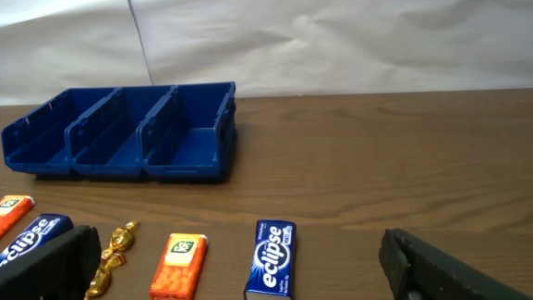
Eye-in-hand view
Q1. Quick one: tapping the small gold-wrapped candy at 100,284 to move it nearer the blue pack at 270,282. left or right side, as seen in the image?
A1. left

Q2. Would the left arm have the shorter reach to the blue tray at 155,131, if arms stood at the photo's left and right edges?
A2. yes

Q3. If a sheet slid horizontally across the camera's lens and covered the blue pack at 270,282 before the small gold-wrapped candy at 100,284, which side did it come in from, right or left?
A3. right

